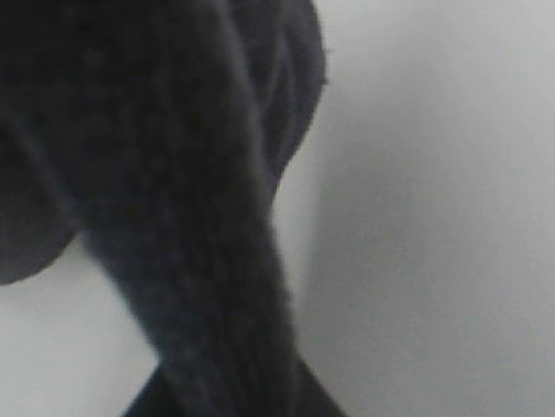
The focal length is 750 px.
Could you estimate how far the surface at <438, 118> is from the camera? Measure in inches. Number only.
9.5
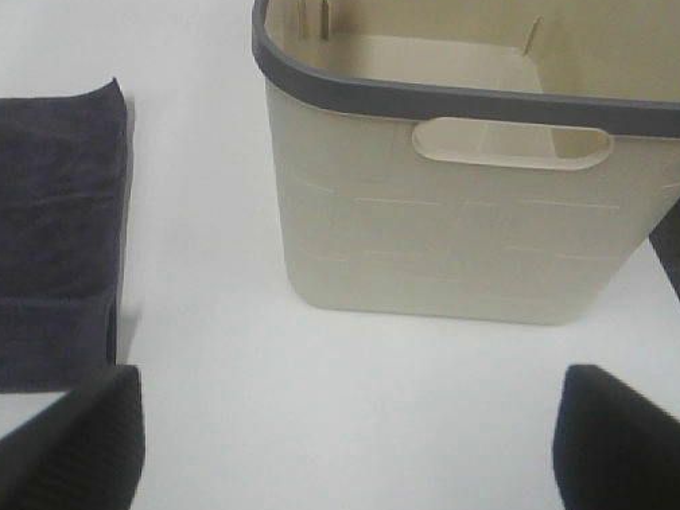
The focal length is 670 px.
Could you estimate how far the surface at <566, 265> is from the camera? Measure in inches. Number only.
15.8
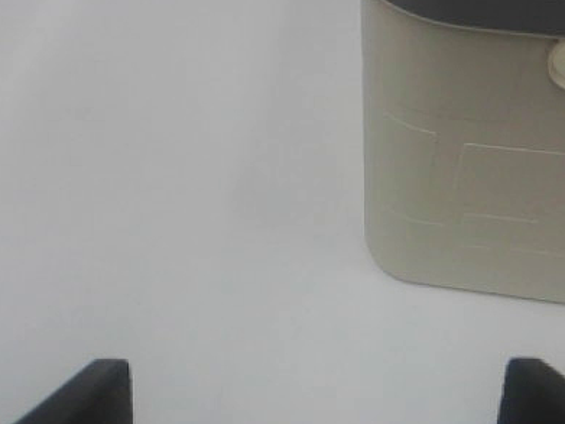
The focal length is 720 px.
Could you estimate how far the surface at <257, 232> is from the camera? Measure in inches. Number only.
17.7
